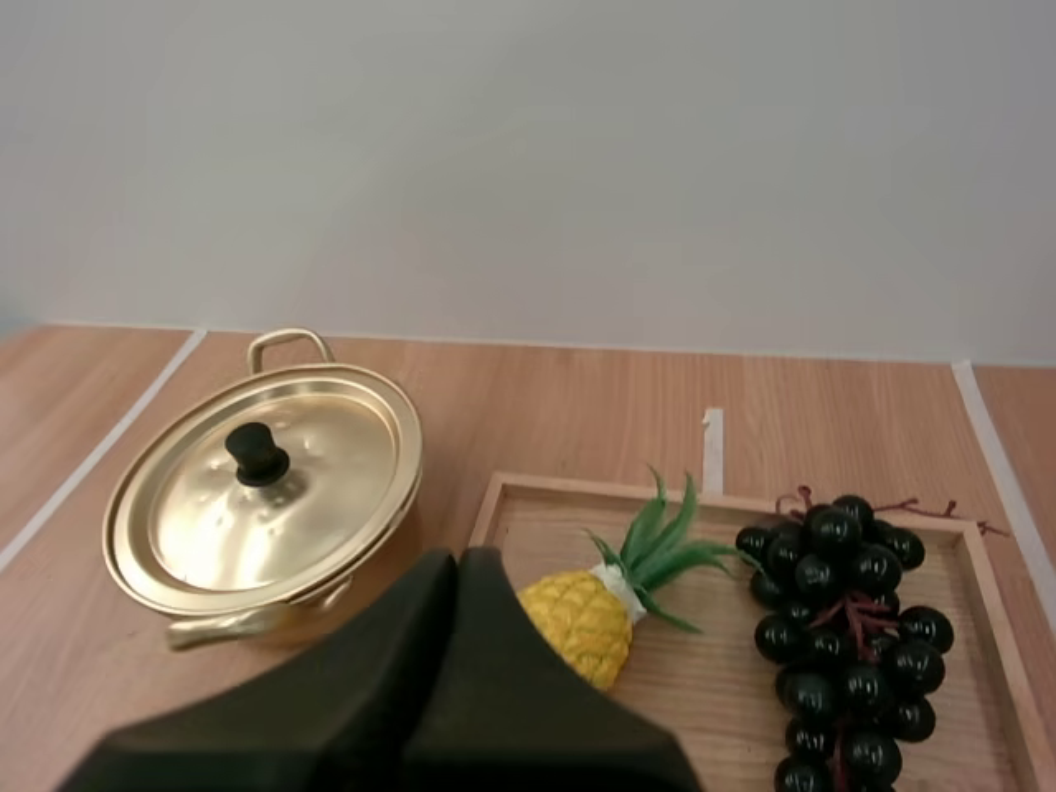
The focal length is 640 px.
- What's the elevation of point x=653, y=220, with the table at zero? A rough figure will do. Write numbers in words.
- Eleven centimetres
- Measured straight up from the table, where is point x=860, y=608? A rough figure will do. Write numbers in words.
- Five centimetres
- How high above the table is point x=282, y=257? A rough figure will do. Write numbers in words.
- Eight centimetres
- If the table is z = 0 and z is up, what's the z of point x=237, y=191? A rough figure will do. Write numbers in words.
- Fourteen centimetres
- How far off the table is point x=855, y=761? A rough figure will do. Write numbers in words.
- Four centimetres
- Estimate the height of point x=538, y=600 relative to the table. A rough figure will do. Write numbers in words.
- Seven centimetres
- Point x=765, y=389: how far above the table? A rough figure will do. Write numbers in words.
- Zero centimetres
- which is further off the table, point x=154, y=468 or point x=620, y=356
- Point x=154, y=468
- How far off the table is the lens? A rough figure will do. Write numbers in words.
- Thirty-two centimetres
